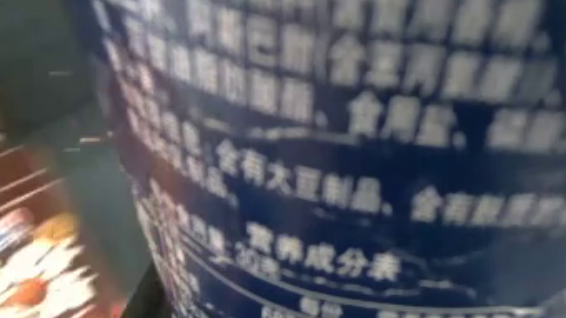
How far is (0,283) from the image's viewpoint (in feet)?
0.975

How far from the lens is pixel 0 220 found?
278mm

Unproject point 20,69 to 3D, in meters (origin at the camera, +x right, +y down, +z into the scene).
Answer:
(-0.209, -0.071, 0.444)

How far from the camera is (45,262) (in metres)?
0.310

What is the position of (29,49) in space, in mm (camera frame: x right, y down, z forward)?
(-200, -86, 441)

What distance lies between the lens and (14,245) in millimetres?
289

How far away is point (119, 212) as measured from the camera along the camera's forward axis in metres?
0.469

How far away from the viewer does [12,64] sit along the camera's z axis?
43.9cm

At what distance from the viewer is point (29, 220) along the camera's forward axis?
28.7 cm

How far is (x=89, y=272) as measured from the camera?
1.109 ft

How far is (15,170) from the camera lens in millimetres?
292
